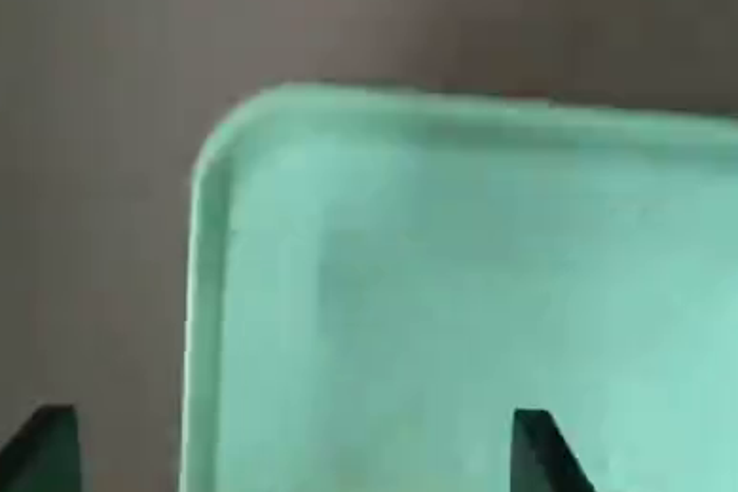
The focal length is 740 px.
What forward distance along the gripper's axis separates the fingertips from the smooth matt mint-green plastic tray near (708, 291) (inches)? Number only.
2.7
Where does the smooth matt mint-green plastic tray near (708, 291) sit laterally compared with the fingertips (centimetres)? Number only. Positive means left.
-11.9
